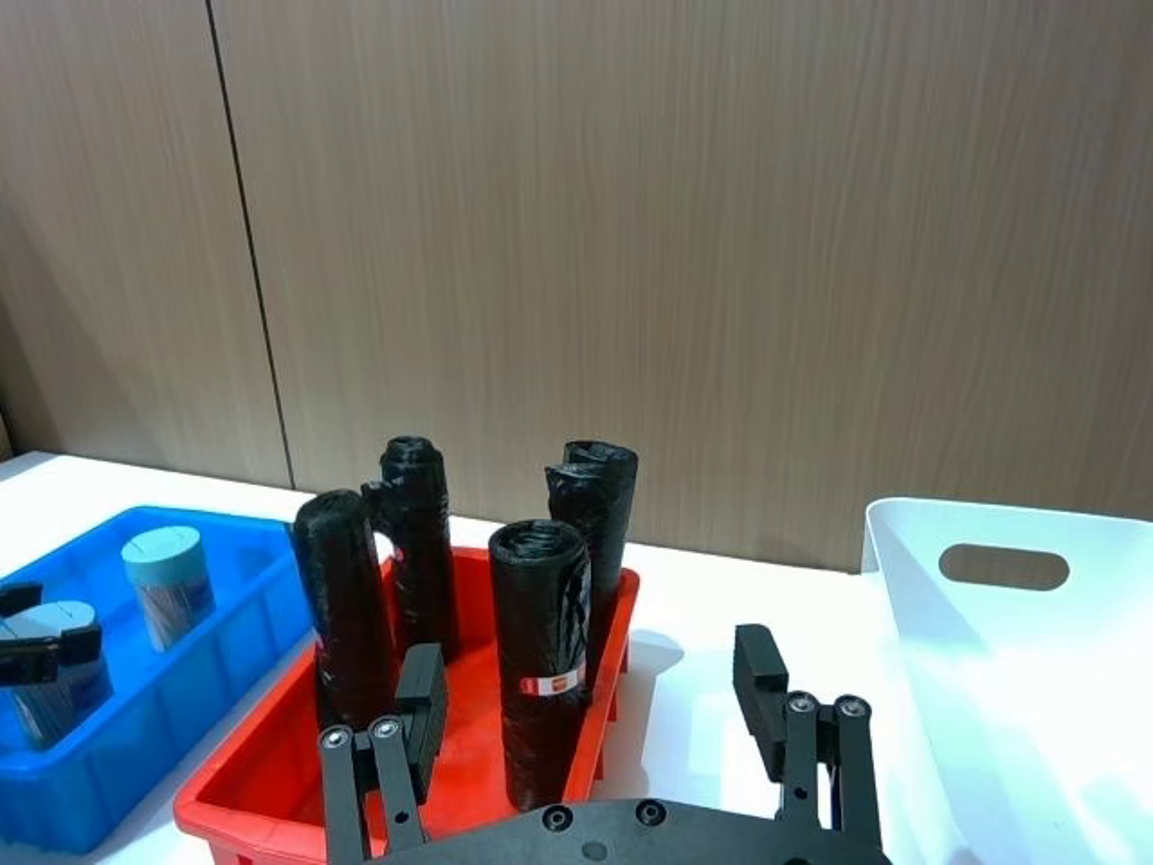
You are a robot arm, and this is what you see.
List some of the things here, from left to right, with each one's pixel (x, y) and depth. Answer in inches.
cylindrical container: [45, 710]; 15.7 in
blue plastic bin: [67, 797]; 13.4 in
cylindrical container: [166, 566]; 18.5 in
red plastic bin: [258, 799]; 13.7 in
cylindrical container: [334, 543]; 13.9 in
black plastic bag roll: [409, 505]; 17.3 in
cylindrical container: [539, 570]; 12.4 in
black plastic bag roll: [591, 492]; 16.3 in
white plastic basket: [1034, 710]; 17.5 in

